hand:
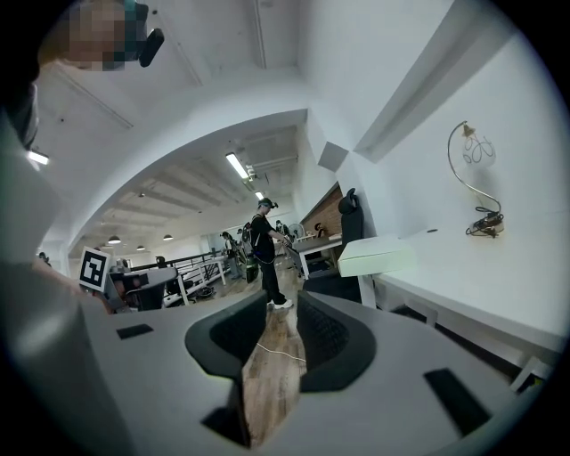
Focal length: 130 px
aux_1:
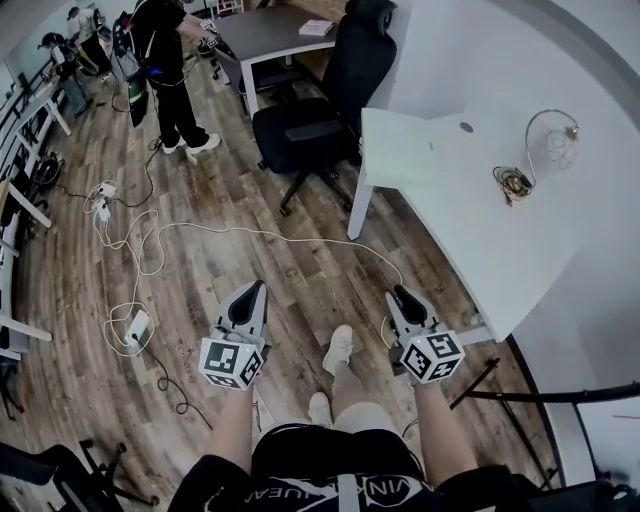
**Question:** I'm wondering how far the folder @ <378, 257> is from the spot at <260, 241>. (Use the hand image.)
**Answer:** approximately 1.55 m

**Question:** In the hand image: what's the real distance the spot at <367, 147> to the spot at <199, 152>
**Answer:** approximately 1.81 m

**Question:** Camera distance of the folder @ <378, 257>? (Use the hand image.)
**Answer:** approximately 0.34 m

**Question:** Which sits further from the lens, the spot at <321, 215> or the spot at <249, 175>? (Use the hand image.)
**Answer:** the spot at <249, 175>

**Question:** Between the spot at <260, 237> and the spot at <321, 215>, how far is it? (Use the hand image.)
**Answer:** approximately 1.72 m

